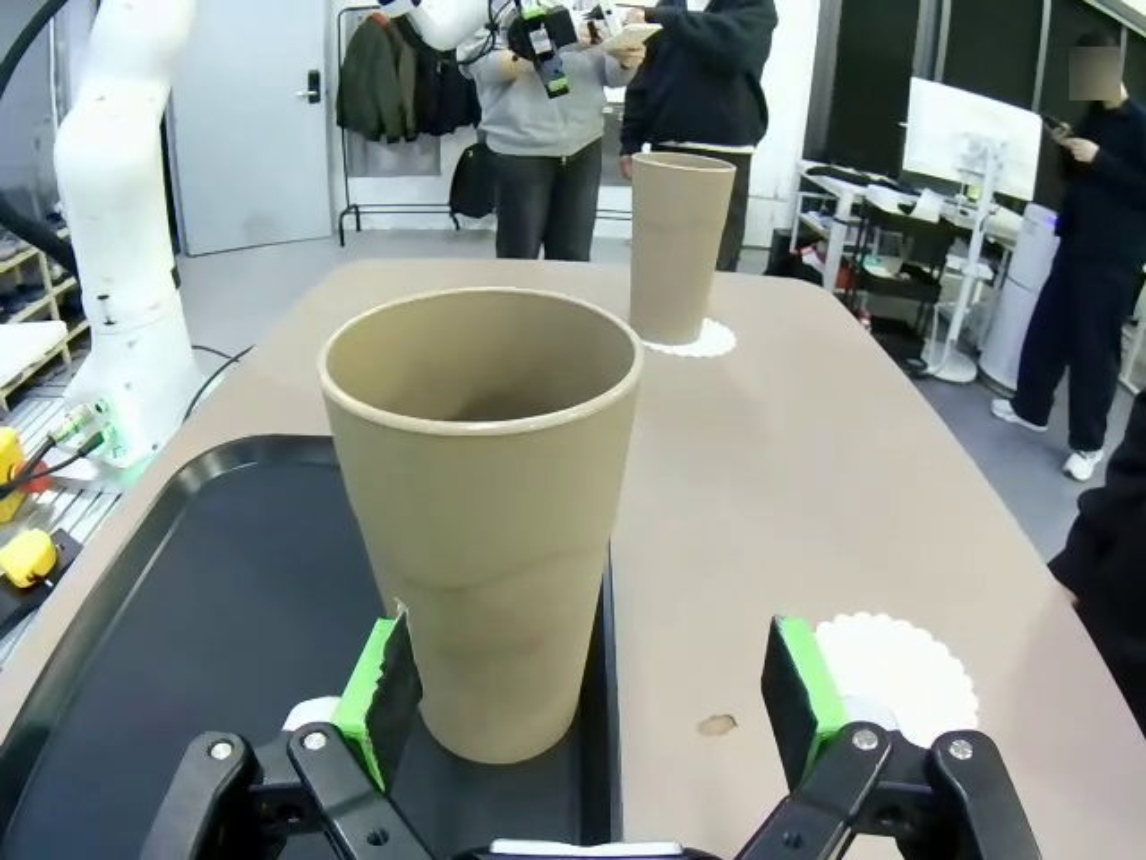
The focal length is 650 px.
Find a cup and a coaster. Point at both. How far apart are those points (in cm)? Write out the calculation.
Cup: at (484, 404), depth ≈ 22.0 cm
Coaster: at (718, 339), depth ≈ 57.8 cm
Gap across the image ≈ 18.2 cm
Depth gap = 57.8 - 22.0 = 35.8 cm
Total distance = √(gap across the image² + depth gap²) = √(18.2² + 35.8²) = 40.2 cm
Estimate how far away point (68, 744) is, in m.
0.20
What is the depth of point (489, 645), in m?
0.18
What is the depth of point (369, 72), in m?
3.17
